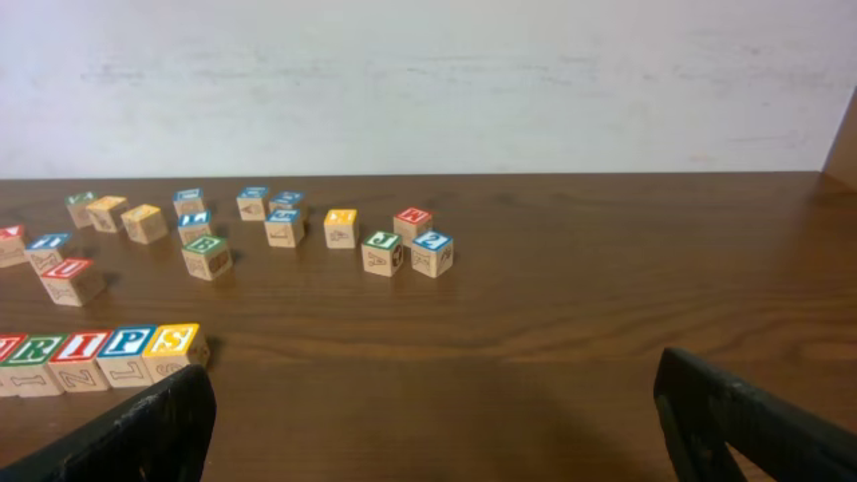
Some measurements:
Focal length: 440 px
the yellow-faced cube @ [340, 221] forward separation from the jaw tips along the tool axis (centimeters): 34
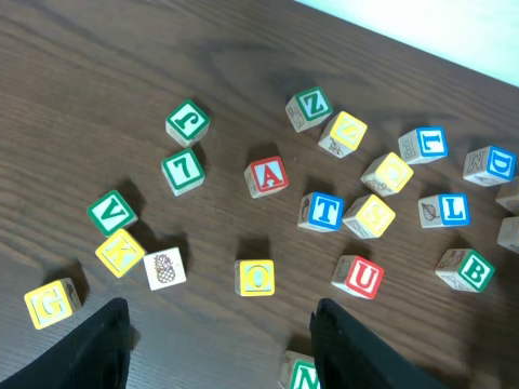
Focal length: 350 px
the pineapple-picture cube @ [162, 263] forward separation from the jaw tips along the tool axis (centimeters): 17
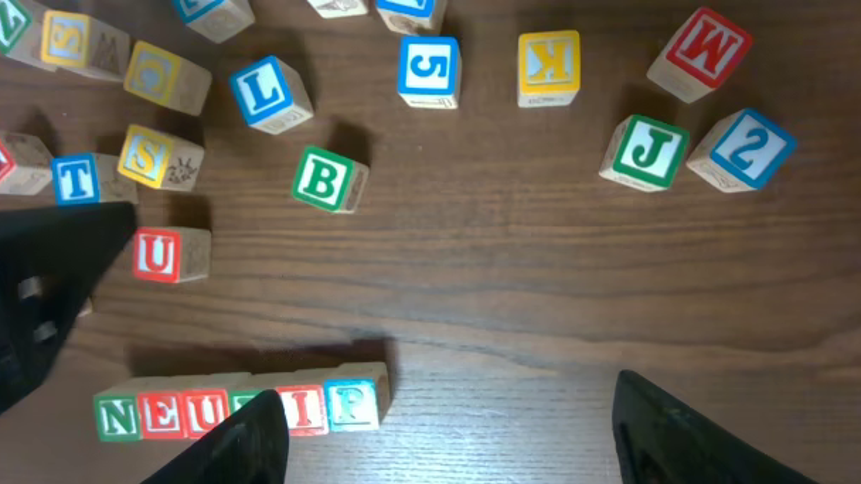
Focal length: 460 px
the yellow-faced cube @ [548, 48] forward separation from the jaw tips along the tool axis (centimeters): 18
